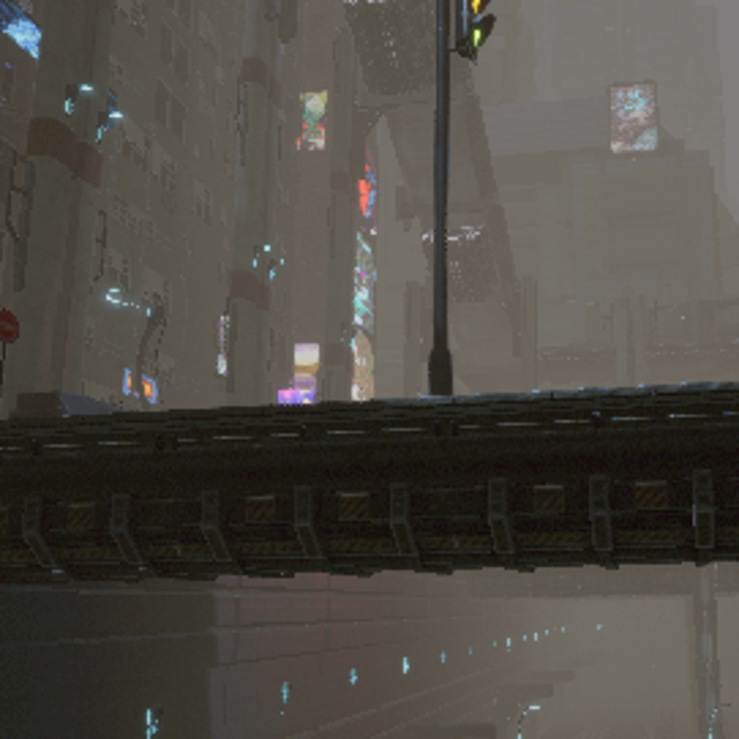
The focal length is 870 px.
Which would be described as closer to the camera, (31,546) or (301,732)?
(31,546)

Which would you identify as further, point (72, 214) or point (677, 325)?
point (677, 325)

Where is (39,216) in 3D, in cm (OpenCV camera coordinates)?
(-792, -374, 2472)

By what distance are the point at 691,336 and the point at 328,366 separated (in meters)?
27.9

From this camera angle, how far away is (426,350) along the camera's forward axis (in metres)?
56.8

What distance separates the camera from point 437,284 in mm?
16026

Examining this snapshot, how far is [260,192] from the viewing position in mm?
36692

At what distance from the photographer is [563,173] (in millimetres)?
78121

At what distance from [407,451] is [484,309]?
155 ft

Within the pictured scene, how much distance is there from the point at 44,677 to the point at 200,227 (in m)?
32.4

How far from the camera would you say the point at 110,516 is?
519 inches

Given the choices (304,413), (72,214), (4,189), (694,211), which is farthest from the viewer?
(694,211)

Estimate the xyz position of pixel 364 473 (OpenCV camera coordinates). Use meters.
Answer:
(0.03, 1.44, 12.09)

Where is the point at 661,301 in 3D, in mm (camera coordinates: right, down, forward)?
(23634, -5497, 67341)

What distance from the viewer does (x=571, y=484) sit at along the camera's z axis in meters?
11.1

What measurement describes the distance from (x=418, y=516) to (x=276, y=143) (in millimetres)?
29233

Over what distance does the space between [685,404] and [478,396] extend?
2801 mm

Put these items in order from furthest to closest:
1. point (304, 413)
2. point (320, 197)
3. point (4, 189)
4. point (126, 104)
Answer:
point (320, 197) > point (126, 104) > point (4, 189) > point (304, 413)

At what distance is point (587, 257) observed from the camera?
244 ft

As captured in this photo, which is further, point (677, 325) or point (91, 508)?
point (677, 325)

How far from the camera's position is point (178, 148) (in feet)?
148

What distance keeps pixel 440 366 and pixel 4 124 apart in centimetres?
2209

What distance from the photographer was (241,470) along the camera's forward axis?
41.1 feet
